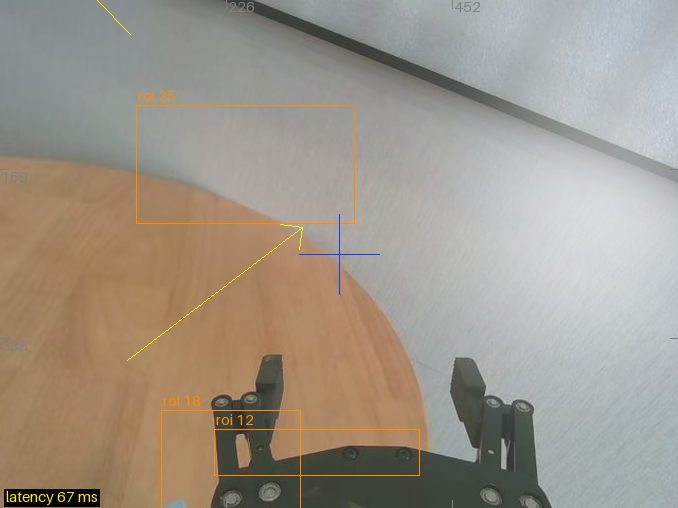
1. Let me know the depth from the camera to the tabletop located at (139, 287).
roughly 37.7 cm
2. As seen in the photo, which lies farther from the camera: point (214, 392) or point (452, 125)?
point (452, 125)
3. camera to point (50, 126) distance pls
roughly 63.2 cm
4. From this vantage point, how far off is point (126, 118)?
roughly 59.1 cm
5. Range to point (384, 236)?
roughly 55.4 cm
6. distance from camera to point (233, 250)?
roughly 48.2 cm
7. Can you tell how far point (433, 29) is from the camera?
roughly 42.5 cm
